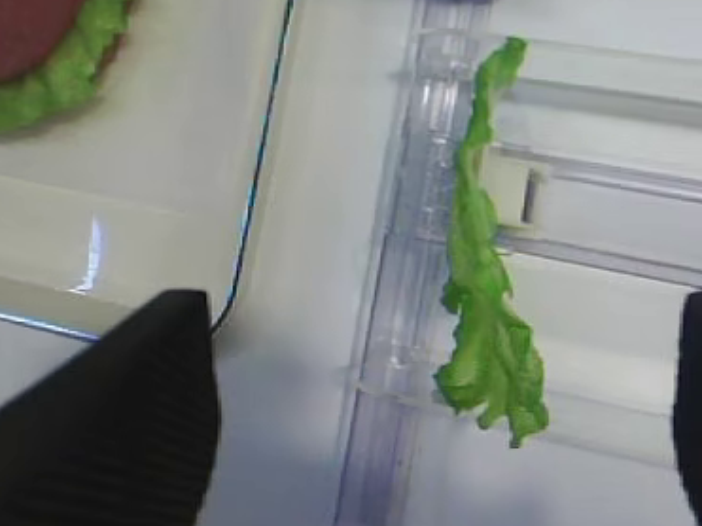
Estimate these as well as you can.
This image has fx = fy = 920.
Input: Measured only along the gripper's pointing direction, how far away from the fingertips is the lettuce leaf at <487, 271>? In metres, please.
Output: 0.084 metres along the approach axis.
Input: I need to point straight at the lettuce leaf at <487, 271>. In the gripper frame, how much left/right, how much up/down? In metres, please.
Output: The gripper should go 0.009 metres right and 0.038 metres down.
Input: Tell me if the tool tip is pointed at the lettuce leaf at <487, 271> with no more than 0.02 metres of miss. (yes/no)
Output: no
